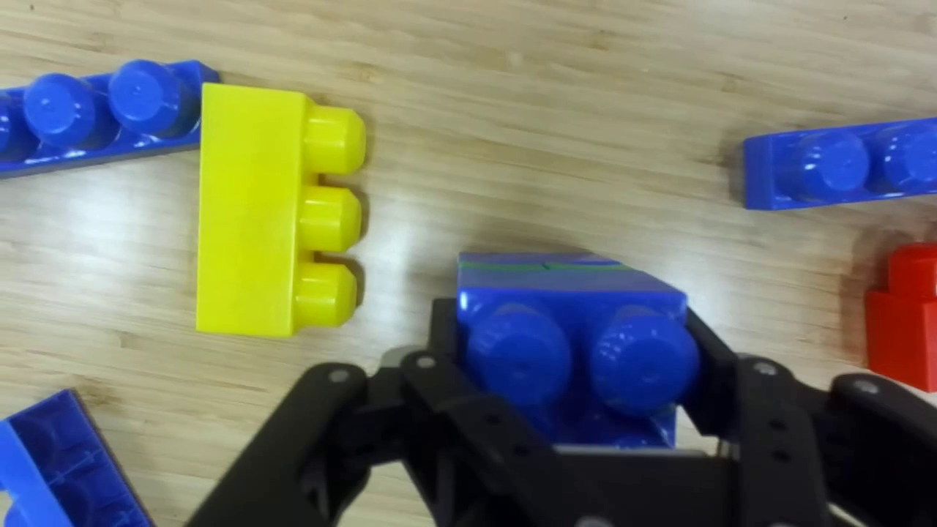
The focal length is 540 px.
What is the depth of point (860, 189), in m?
0.211
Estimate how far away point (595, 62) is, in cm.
23.4
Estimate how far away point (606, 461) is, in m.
0.094
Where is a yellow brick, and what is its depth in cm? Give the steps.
Pixel: (248, 211)
Edges: (278, 336), (285, 91)
Size in the image = √((285 − 278)² + (336 − 91)²) = 245 px
Real size ≈ 9.6 cm
Depth = focal length × real size / size in the image = 540 × 9.6 / 245 = 21.2 cm
